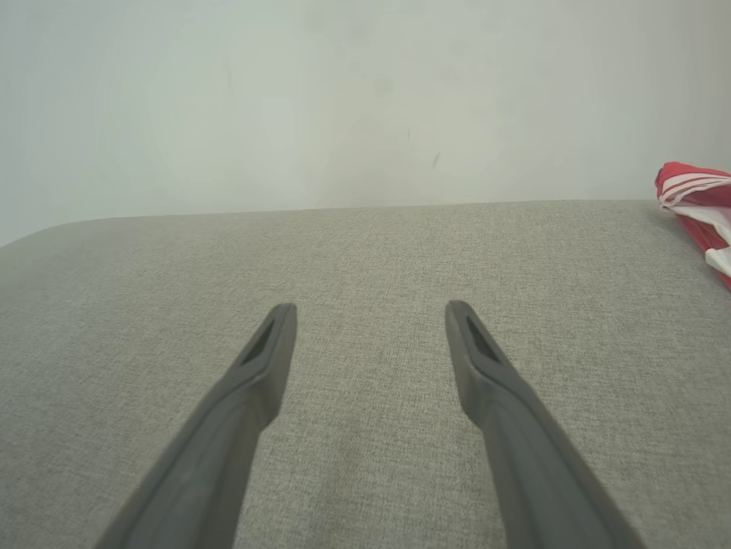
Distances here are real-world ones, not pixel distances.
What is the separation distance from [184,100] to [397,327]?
0.53m

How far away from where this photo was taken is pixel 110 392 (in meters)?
0.20

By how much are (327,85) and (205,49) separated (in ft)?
0.57

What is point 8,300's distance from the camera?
0.32 meters

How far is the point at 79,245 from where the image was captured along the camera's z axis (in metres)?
0.42

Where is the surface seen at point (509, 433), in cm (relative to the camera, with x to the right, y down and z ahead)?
(2.8, 3.0, 6.7)

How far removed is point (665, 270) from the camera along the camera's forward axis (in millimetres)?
203

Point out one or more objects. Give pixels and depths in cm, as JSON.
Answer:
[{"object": "pale wall", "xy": [277, 99], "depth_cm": 51.1}]

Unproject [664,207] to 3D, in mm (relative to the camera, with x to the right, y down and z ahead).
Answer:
(209, -48, 247)

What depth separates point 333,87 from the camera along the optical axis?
1.583 feet

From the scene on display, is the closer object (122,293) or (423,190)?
(122,293)

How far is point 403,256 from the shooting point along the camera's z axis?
26.4 cm

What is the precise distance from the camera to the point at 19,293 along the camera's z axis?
323 millimetres

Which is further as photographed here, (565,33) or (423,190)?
(423,190)

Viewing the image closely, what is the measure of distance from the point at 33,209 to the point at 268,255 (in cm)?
76.8

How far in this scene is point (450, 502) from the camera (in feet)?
0.40

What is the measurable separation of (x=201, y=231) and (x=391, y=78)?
284 mm

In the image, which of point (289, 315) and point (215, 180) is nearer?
point (289, 315)
